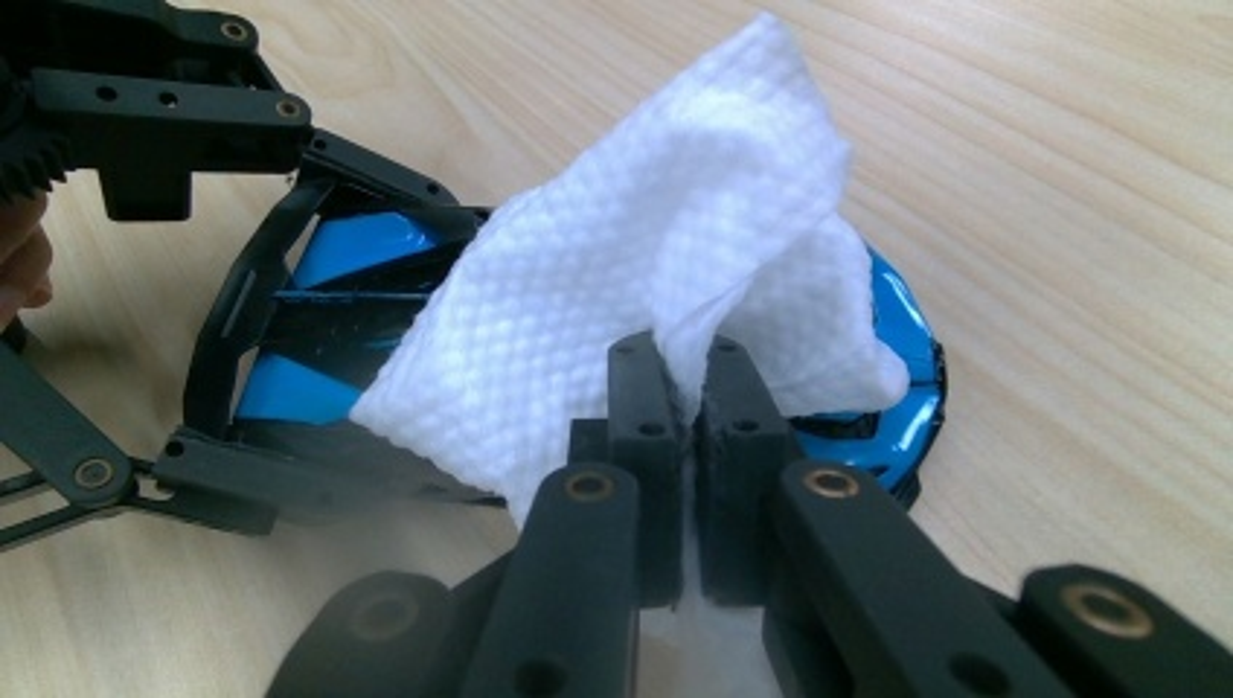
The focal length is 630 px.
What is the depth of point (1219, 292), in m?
0.134
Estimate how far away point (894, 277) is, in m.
0.127
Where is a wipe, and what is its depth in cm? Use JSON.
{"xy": [687, 239], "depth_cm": 9.4}
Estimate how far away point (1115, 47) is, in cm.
17.1
